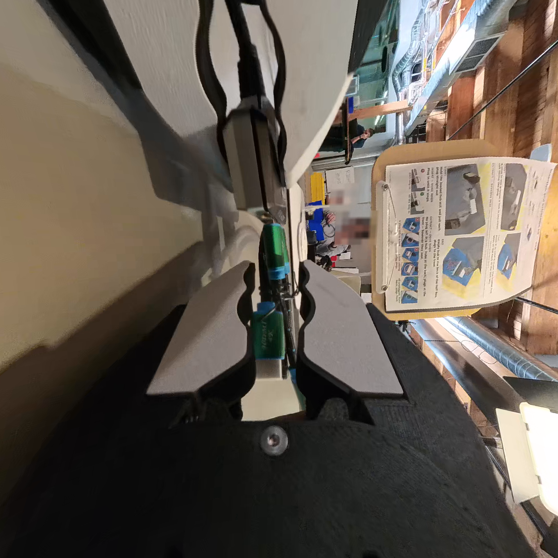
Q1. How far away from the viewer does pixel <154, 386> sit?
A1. About 6.5 centimeters from the camera.

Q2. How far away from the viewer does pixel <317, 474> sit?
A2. About 4.5 centimeters from the camera.

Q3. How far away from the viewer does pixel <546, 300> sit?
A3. About 265.5 centimeters from the camera.

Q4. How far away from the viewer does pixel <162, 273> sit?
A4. About 10.8 centimeters from the camera.

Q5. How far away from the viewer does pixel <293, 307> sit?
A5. About 38.8 centimeters from the camera.

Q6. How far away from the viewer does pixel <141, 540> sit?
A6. About 3.8 centimeters from the camera.

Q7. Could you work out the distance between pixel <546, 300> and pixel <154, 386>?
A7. I get 402.4 centimeters.

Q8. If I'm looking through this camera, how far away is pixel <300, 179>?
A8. That's 50.8 centimeters.

